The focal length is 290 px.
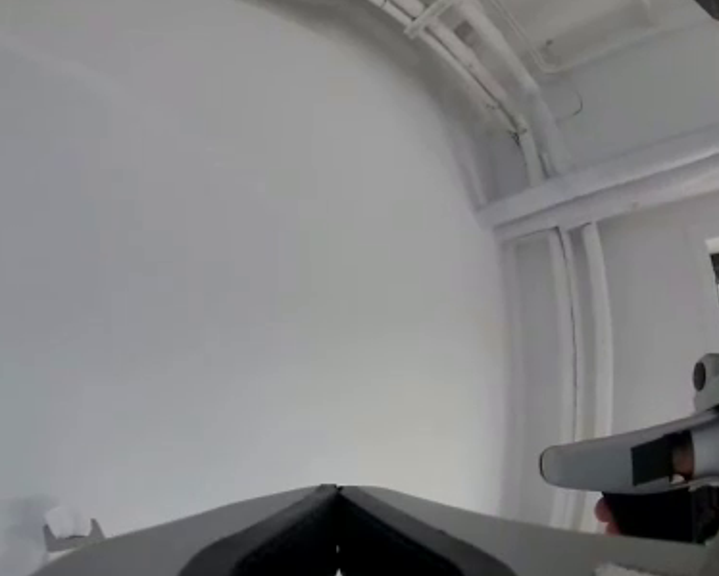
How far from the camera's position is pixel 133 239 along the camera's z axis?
0.536m

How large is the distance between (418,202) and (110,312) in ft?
3.775

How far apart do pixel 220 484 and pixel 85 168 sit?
0.799 m

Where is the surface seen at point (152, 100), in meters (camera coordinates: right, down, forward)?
(-0.527, -0.533, 0.628)

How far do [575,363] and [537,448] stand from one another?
0.571m

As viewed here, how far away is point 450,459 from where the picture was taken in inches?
40.45

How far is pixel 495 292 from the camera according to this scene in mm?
1563

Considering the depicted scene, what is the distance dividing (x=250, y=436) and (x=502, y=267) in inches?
64.91

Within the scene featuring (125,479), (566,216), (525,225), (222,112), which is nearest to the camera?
(125,479)

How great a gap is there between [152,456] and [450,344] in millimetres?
1095

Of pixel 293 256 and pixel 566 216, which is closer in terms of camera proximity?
pixel 293 256

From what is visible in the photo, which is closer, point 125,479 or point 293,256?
point 125,479

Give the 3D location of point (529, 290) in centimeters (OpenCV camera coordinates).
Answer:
(109.3, -1.3, 177.4)

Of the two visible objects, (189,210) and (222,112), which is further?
(222,112)

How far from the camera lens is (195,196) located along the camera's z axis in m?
0.650

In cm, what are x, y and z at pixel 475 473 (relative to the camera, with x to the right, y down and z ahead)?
(56.4, 83.1, 113.1)

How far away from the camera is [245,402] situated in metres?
0.600

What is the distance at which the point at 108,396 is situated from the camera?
0.425m

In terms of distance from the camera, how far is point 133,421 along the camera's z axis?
17.35 inches

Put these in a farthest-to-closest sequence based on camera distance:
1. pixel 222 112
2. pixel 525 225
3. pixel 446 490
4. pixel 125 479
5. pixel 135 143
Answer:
pixel 525 225 > pixel 446 490 > pixel 222 112 > pixel 135 143 > pixel 125 479

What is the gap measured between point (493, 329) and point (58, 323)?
1672 mm

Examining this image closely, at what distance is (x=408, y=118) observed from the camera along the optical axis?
140.7cm

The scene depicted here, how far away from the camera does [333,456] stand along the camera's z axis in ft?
2.318
